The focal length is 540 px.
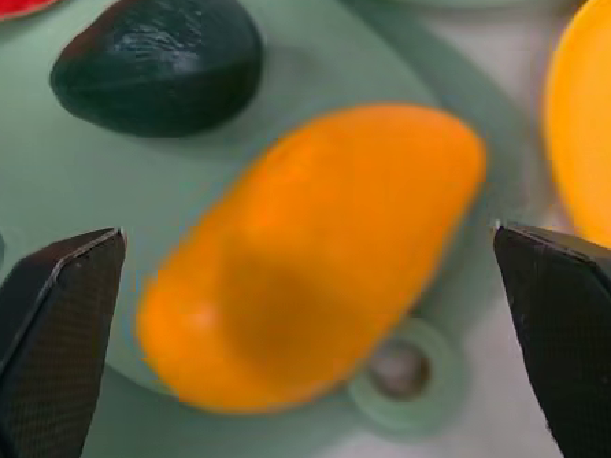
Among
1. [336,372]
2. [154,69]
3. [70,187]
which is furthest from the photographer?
[70,187]

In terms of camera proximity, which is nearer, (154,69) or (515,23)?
(154,69)

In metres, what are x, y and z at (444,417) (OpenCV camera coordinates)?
(0.041, 0.056, 0.169)

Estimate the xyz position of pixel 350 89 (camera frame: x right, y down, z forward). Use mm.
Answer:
(18, -57, 222)

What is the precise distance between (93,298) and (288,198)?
0.220 ft

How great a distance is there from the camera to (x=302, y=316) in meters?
0.133

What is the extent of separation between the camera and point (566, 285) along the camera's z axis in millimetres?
82

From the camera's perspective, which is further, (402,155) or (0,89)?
(0,89)

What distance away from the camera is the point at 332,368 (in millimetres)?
137

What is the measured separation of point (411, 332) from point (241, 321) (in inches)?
2.66

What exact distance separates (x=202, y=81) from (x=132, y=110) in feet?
0.101

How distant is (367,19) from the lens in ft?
0.773

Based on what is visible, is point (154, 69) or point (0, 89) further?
point (0, 89)

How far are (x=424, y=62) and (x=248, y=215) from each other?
4.82 inches

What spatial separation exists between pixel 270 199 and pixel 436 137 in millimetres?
50

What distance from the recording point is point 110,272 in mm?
91

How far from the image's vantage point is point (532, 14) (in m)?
0.228

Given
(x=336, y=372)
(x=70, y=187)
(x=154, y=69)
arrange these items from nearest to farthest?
(x=336, y=372)
(x=154, y=69)
(x=70, y=187)

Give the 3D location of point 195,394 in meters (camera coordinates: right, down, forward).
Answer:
(-0.029, 0.043, 0.140)

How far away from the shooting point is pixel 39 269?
0.233ft

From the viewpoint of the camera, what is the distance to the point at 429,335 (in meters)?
0.178

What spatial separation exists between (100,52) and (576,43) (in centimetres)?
17.4

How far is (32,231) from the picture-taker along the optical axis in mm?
208
